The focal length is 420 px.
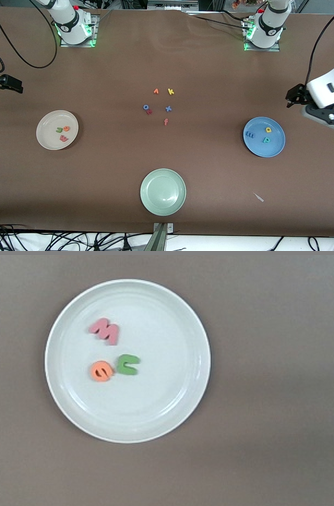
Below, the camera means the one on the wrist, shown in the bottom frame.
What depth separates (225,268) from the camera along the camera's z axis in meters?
0.523

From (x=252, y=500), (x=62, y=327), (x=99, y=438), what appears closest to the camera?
(x=62, y=327)

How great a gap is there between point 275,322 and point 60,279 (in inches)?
10.52

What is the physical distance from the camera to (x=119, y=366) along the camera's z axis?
1.721ft

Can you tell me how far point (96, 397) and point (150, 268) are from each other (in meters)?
0.169

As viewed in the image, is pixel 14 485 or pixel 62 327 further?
pixel 14 485

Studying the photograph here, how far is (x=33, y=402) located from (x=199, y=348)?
21.9 cm

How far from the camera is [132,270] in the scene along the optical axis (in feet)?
1.677

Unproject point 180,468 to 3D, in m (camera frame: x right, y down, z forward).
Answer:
(0.018, 0.119, 0.568)

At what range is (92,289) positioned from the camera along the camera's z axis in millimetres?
486

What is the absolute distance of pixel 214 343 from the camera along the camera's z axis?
0.540 meters

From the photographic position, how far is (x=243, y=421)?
564 mm

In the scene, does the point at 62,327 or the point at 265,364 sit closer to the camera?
the point at 62,327

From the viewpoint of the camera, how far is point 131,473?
0.562 meters

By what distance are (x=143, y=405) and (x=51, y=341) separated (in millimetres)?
139

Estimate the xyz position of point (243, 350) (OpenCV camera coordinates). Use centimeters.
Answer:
(9.5, -3.7, 54.6)

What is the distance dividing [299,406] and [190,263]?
23.1 centimetres

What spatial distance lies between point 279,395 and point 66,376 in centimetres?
27.2

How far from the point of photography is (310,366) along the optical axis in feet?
1.836

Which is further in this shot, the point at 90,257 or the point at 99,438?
the point at 99,438

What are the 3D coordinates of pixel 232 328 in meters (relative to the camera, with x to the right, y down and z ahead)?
(0.080, -0.063, 0.539)

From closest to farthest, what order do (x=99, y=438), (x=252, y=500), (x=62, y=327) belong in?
(x=62, y=327)
(x=99, y=438)
(x=252, y=500)

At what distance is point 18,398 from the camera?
1.723 feet
